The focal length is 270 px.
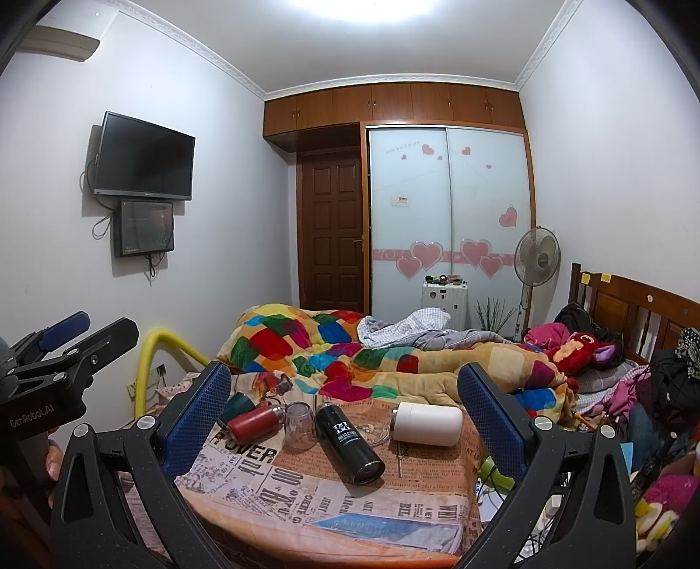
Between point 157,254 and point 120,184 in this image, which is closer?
point 120,184

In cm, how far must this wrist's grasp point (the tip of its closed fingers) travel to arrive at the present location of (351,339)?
116.5

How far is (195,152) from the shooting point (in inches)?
59.23

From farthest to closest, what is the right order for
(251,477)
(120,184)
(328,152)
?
(328,152) > (120,184) > (251,477)

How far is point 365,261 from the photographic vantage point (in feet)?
7.742

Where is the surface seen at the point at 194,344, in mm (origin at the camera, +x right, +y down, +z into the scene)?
(-1012, 380, 1644)

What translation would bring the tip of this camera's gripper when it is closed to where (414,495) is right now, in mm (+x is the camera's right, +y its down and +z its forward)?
(123, 313, 219)

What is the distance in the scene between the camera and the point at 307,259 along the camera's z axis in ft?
10.396

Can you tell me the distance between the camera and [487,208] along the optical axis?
2009 millimetres

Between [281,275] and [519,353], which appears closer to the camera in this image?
[519,353]

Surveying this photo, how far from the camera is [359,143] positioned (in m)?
2.672

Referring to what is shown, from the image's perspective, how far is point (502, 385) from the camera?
69.9 cm

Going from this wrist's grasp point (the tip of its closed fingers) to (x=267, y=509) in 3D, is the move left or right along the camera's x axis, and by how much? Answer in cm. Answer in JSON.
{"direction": "left", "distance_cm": 12.5}

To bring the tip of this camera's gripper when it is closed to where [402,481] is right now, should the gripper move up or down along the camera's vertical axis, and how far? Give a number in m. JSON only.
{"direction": "down", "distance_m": 0.305}

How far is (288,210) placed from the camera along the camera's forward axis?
3.096 meters

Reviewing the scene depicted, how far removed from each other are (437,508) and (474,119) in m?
2.631

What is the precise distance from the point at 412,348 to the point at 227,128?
2118mm

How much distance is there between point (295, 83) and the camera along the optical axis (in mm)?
2053

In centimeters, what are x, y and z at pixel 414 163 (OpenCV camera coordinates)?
(63.7, -110.0, 211.5)

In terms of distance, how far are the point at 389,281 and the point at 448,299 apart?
0.611 m

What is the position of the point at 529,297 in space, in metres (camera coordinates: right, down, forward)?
(1.644, 0.069, 1.949)

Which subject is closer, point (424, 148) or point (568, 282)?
point (568, 282)

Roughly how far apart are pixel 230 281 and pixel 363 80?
219.9 cm

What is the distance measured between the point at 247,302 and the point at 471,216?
2.109m

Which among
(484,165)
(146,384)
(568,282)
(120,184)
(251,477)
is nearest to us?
(251,477)

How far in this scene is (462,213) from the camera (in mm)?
2084

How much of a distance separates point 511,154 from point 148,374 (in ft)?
10.300
